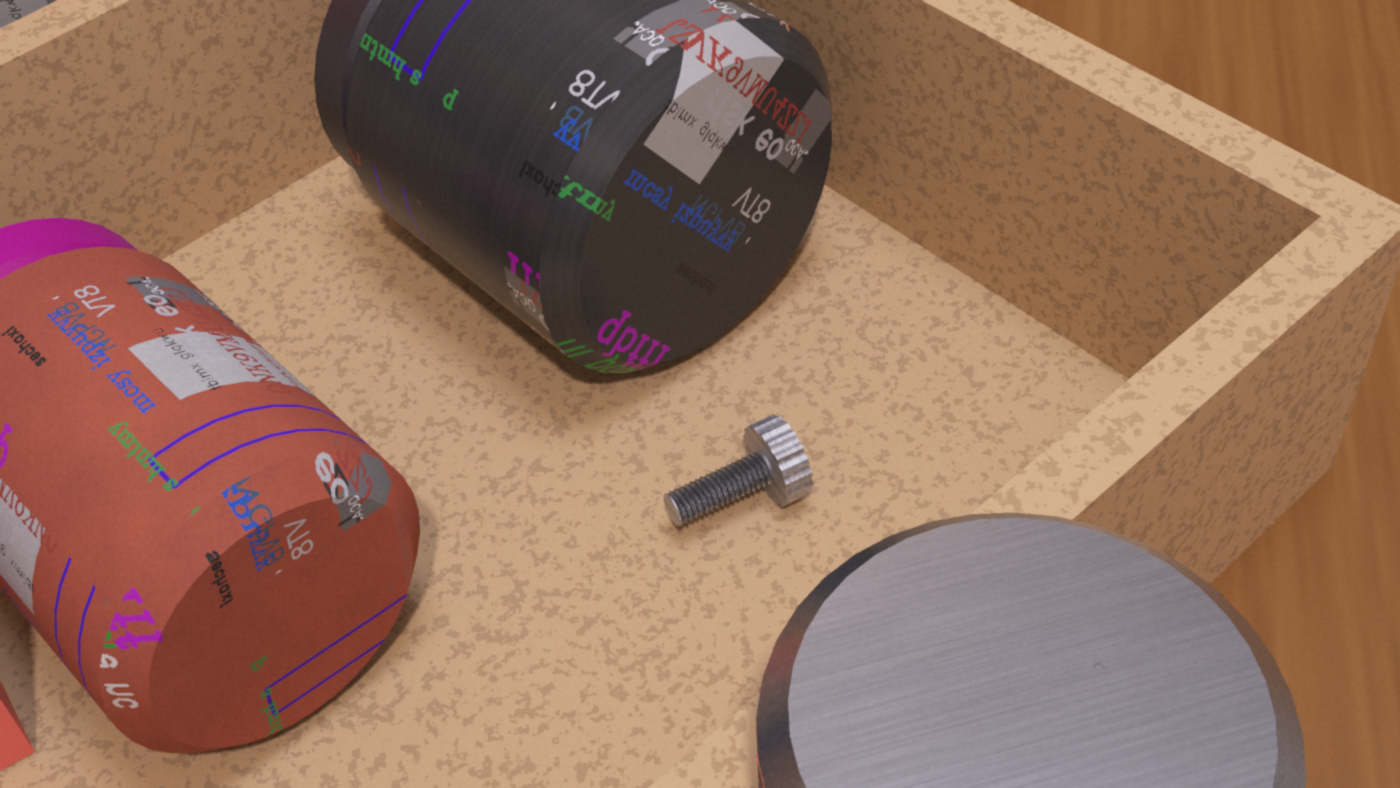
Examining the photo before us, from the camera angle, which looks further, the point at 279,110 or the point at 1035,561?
the point at 279,110

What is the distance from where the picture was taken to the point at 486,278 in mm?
384

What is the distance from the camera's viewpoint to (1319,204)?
13.16 inches

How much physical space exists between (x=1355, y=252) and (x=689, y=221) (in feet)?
0.445

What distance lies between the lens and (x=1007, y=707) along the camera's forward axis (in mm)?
211

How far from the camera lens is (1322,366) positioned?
0.341 m

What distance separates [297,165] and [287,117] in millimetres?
16

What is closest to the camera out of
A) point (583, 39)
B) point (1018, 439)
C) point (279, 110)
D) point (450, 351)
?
point (583, 39)

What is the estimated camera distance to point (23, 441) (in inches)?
12.70

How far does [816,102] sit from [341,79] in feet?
0.356

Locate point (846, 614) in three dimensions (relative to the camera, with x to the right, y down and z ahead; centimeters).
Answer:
(1.9, 2.8, 22.1)

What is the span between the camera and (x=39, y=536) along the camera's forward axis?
316 millimetres

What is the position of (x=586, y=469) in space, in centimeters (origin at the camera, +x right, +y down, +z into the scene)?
(-2.6, 1.7, 39.4)

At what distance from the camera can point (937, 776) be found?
0.205 metres

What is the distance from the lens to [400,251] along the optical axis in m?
0.445

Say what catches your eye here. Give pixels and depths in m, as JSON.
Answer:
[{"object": "jar", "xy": [587, 155], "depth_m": 0.350}]

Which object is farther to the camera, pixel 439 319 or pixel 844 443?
pixel 439 319

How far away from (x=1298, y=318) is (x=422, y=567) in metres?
0.187
